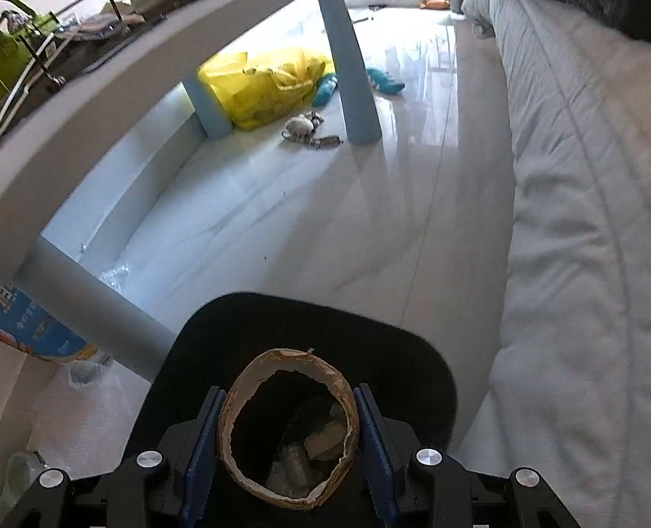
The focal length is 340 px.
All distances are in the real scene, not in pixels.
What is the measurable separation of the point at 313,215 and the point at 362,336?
48.4cm

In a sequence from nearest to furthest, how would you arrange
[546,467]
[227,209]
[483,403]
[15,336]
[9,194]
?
[546,467], [9,194], [483,403], [15,336], [227,209]

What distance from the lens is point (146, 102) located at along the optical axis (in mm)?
226

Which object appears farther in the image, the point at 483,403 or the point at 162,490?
the point at 483,403

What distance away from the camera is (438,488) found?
62mm

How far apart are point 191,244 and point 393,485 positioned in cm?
73.7

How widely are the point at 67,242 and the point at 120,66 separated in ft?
2.027

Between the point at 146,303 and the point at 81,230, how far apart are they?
0.863 feet

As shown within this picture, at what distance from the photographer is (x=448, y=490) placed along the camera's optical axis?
61 mm

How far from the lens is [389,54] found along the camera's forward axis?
109.6cm

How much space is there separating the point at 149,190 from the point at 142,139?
0.472 feet

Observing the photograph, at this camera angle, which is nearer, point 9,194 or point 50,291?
point 9,194

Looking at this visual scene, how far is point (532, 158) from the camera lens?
0.283 m

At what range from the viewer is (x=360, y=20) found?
1.411 m

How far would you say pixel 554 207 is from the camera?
0.670ft

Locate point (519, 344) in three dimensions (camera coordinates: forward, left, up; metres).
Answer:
(0.208, -0.138, -0.052)

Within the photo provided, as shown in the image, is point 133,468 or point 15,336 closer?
point 133,468

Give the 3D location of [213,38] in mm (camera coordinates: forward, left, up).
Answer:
(267, 99, 223)

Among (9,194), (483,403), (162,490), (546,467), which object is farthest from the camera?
(483,403)

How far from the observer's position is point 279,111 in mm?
925

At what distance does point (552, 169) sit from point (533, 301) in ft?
0.341

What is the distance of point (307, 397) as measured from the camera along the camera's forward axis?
1.540ft

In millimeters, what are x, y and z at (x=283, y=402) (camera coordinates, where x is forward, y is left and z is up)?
(450, 57, -193)
